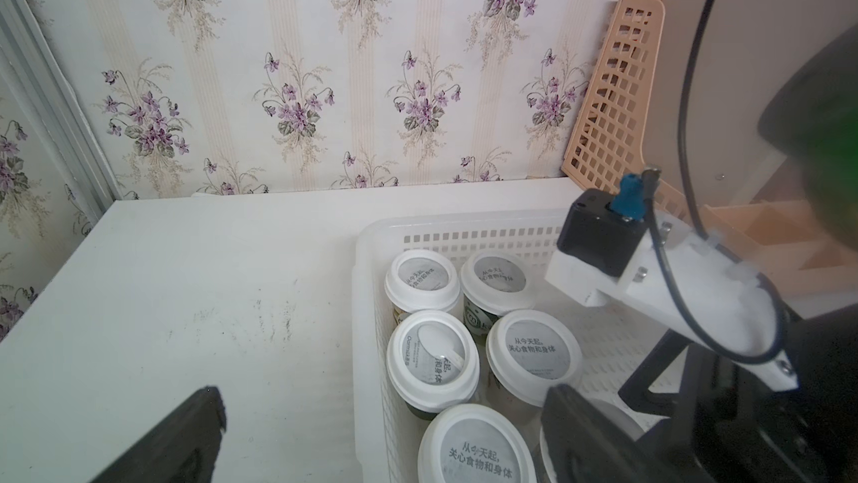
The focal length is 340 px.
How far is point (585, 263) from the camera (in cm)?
16.9
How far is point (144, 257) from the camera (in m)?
0.450
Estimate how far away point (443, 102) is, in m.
0.570
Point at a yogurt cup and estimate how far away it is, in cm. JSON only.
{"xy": [476, 468], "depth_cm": 20.7}
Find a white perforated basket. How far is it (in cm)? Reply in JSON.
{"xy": [469, 232], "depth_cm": 35.7}
